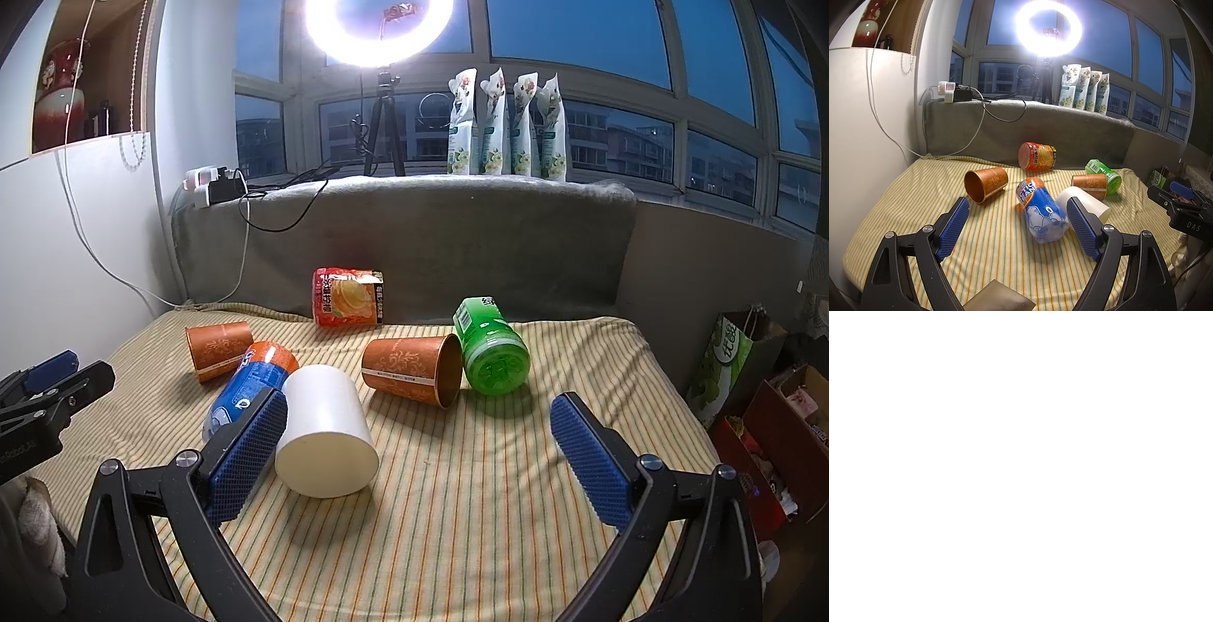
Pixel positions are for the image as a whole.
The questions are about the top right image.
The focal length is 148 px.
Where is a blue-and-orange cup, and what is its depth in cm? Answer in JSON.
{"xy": [1042, 210], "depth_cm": 21.5}
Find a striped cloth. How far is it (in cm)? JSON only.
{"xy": [997, 239], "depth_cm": 22.2}
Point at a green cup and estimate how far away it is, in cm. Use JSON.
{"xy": [1113, 183], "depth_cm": 33.0}
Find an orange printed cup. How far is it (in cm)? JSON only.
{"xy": [1036, 157], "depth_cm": 41.2}
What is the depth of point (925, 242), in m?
0.06
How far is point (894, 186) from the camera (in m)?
0.29
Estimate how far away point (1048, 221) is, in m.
0.20
